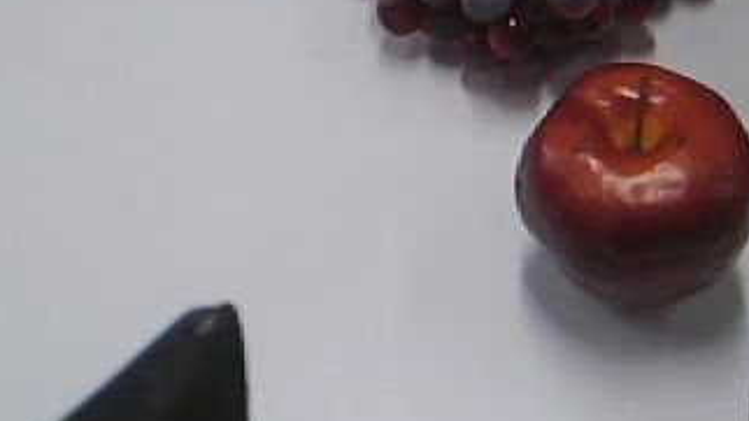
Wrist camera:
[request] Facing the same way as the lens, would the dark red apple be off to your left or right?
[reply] right
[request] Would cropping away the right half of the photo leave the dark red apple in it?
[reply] no
